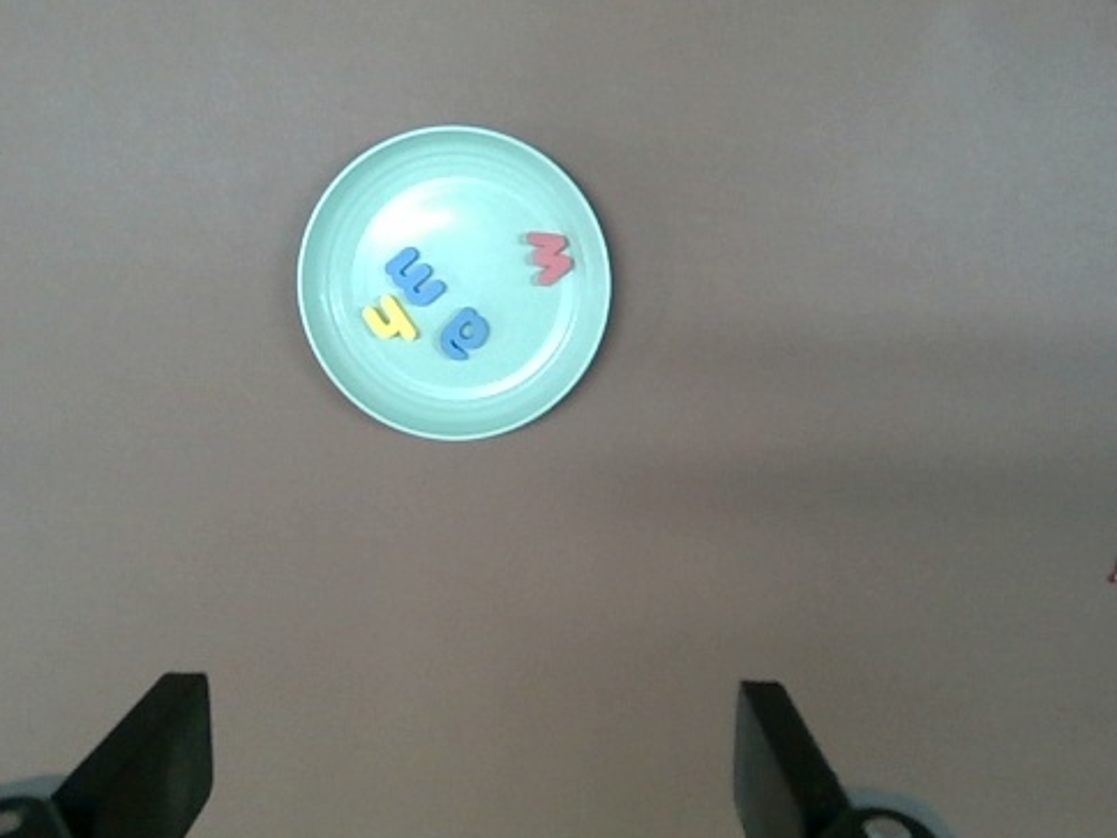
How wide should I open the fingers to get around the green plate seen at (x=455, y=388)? Around 200 millimeters
